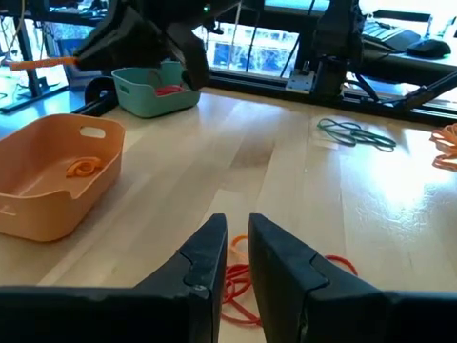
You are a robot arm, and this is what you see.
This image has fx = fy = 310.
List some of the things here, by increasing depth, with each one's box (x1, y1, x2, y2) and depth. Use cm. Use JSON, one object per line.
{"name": "orange cable", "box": [66, 157, 103, 177], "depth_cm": 35.5}
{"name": "green plastic basket", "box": [112, 62, 200, 118], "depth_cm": 48.3}
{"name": "green cable", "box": [317, 118, 397, 151], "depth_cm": 50.9}
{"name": "red cable", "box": [155, 85, 186, 96], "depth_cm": 53.9}
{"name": "black computer mouse", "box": [406, 39, 451, 58], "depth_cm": 79.4}

